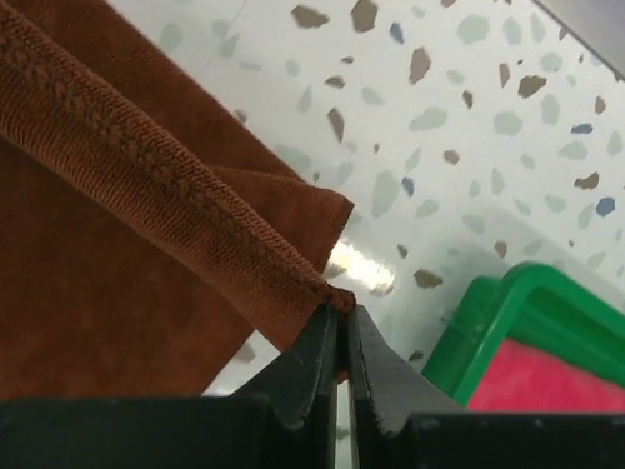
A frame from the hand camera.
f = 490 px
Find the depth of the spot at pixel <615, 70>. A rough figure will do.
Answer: From where the picture was taken, the spot at pixel <615, 70> is about 31 cm away.
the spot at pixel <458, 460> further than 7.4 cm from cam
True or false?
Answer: False
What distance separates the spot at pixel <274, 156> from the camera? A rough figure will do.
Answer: The spot at pixel <274, 156> is at a depth of 26 cm.
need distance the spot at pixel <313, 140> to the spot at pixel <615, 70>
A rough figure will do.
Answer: The distance separating the spot at pixel <313, 140> and the spot at pixel <615, 70> is roughly 21 cm.
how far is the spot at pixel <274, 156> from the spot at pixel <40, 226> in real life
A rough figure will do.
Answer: As the crow flies, the spot at pixel <40, 226> to the spot at pixel <274, 156> is 12 cm.
